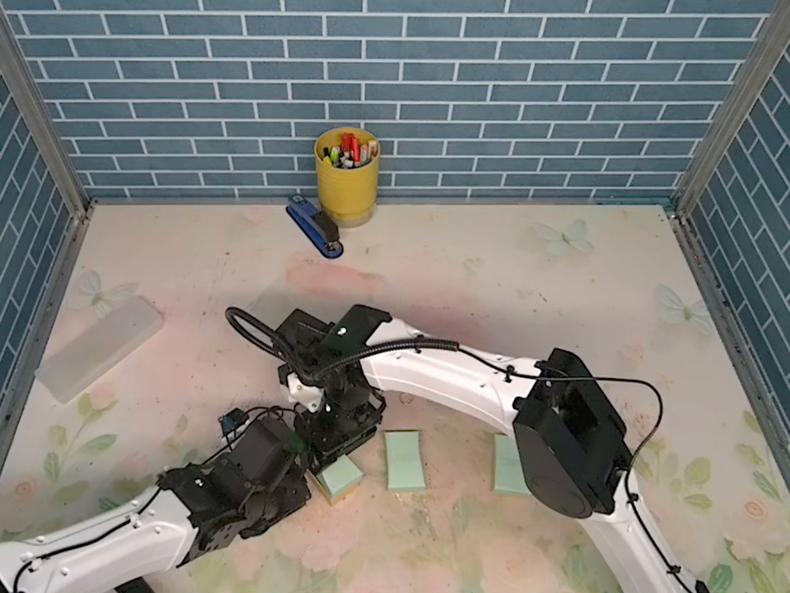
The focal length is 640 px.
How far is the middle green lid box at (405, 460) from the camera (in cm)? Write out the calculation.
Edge pixels: (405, 428), (405, 491)
Real size ≈ 8.6 cm
Apparent size = 491 - 428 = 63 px
Distance = focal length * real size / apparent size = 640 * 8.6 / 63 = 87.4 cm
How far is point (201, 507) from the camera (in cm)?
61.0
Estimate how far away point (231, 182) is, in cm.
124.3
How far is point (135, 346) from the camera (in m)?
1.026
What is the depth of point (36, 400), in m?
0.972
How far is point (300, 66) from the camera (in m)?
1.048
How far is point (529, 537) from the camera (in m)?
0.847
